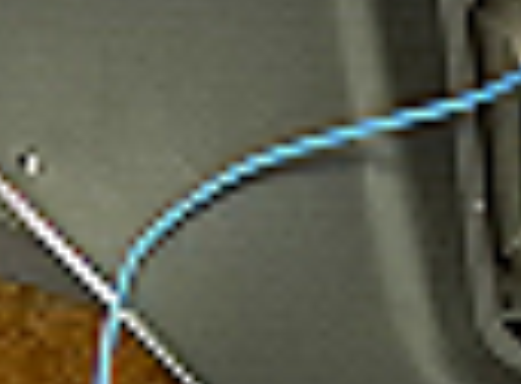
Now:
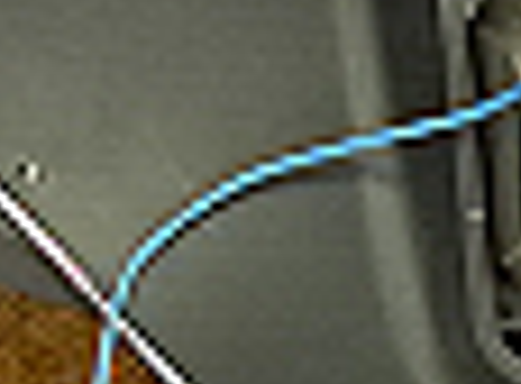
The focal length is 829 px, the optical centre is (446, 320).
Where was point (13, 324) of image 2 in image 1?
[14, 317]
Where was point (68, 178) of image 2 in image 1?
[68, 169]
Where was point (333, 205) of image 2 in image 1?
[331, 194]
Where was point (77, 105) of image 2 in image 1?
[77, 95]
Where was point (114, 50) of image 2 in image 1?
[114, 40]
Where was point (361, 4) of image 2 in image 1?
out of view
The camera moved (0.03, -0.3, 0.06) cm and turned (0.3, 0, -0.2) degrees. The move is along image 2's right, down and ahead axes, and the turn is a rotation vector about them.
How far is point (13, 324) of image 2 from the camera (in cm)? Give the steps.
Same point in image 1: (14, 317)
Lens distortion: small
Corrected for the turn = (14, 317) rotated by (-0.3, 0, 0.2) degrees = (14, 320)
Shift in y = 320 - 324 = -4 px, too small to triangulate
Depth ≈ 62.8 cm
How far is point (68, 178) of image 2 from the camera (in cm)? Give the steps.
Same point in image 1: (68, 169)
Lens distortion: small
Corrected for the turn = (68, 169) rotated by (-0.3, 0, 0.2) degrees = (69, 172)
Shift in y = 172 - 178 = -6 px, too small to triangulate
Depth ≈ 34.1 cm
